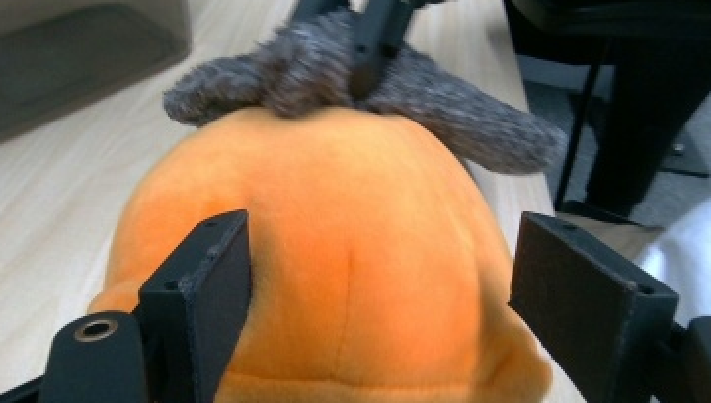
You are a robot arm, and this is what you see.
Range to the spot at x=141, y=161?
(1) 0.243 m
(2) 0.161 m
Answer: 1
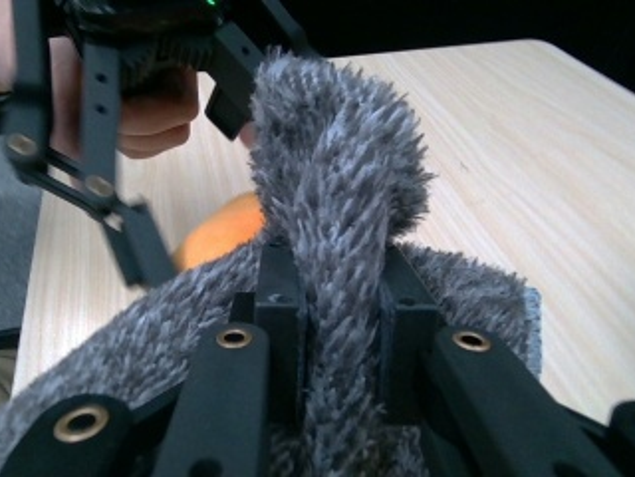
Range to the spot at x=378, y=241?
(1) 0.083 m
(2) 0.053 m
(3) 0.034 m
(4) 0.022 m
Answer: 1
